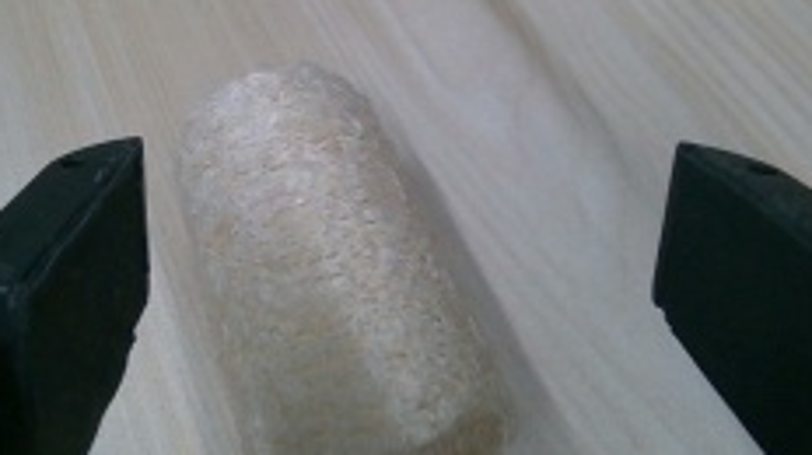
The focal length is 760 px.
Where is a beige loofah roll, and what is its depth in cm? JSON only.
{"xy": [369, 397], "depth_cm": 12.0}
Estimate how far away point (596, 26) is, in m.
0.214
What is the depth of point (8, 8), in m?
0.234
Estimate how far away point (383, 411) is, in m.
0.118
